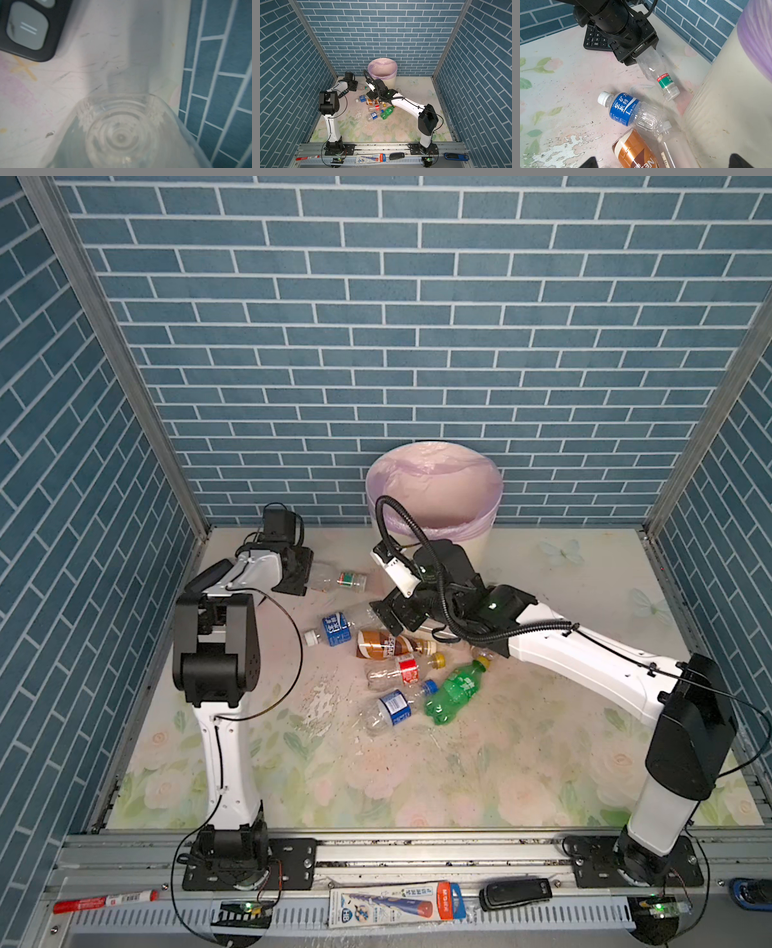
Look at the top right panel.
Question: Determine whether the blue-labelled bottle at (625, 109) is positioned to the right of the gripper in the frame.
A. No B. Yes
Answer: A.

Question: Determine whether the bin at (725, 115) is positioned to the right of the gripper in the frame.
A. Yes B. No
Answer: A.

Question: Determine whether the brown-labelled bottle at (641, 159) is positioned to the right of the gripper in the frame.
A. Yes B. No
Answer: B.

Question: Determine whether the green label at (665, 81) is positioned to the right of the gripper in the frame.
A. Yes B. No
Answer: A.

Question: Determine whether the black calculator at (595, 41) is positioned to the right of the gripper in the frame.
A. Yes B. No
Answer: B.

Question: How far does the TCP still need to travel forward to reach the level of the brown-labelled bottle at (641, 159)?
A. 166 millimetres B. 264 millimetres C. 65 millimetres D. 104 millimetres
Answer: D.

